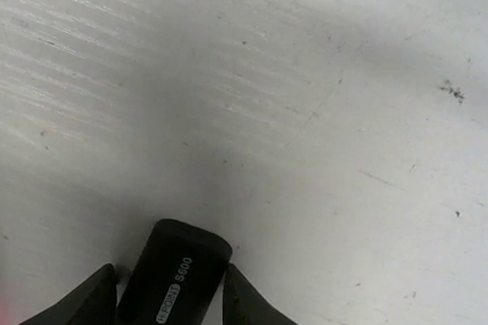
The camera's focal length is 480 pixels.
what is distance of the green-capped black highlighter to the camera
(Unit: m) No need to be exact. 0.14 meters
